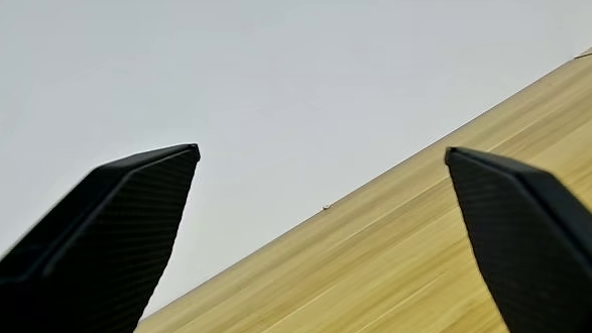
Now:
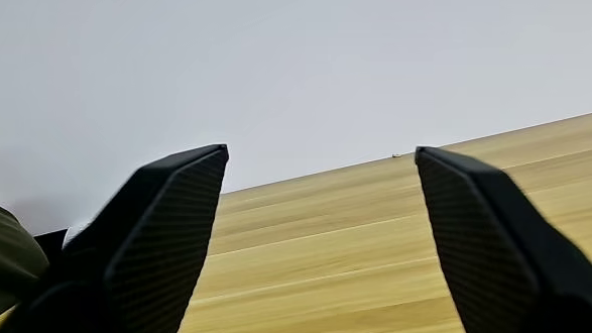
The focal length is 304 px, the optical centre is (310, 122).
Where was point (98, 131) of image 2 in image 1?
out of view
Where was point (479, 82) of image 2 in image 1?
[375, 115]
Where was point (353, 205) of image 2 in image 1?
[288, 279]
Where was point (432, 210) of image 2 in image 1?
on the gripper
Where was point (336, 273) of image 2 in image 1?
out of view
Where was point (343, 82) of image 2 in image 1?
[253, 150]
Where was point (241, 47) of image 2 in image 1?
[138, 147]
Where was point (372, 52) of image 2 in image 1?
[272, 116]
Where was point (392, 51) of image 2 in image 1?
[290, 110]
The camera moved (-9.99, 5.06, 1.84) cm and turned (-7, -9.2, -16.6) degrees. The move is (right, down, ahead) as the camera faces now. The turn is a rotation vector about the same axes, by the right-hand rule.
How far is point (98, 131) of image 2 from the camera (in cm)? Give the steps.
In image 1: out of view, so can't triangulate
Estimated depth ≈ 78.7 cm
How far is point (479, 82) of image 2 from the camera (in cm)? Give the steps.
In image 1: (375, 115)
Lens distortion: small
Corrected for the turn = (375, 115) rotated by (7, 9.2, 16.6) degrees = (433, 104)
Shift in x = 433 - 479 = -46 px
Pixels from centre = 433 - 310 = 123 px
Depth = (focal length * move right - pixels from centre * move ahead) / shift = (304 * (-9.99) - 123 * 1.84) / (-46) = (-3036.96 - 226.32) / (-46) = -3263.28 / (-46) = 70.9 cm
